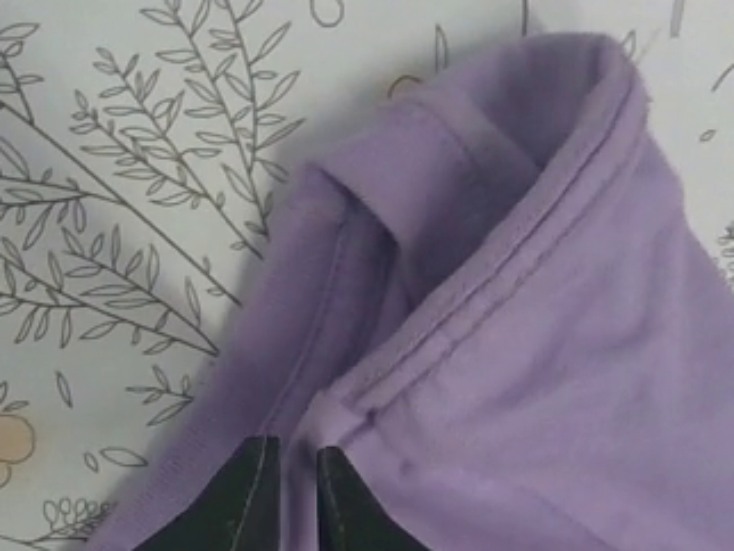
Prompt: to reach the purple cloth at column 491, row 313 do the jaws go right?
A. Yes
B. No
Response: A

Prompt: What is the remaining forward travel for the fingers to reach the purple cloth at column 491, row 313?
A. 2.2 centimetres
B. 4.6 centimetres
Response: A

